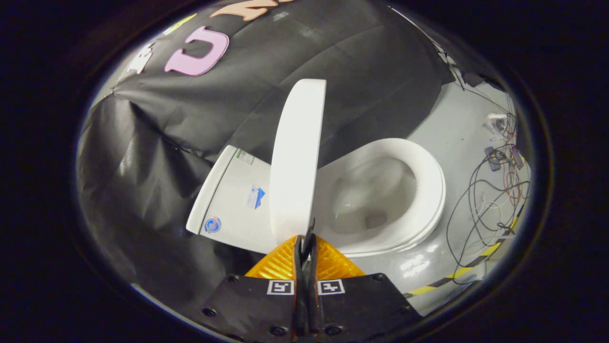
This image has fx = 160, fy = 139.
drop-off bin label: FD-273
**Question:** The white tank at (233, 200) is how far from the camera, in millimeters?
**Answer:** 412

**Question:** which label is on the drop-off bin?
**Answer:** fd-273

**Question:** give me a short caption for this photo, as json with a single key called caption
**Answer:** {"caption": "a gripper reaching in toward a white bathroom fixture beside black sheeting"}

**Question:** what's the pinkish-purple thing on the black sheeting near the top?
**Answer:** it's a big letter u.

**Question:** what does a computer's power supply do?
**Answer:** it converts electricity from the wall outlet into the lower dc voltages the computer's parts need.

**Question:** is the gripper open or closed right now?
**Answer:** the gripper looks closed, with its fingers together.

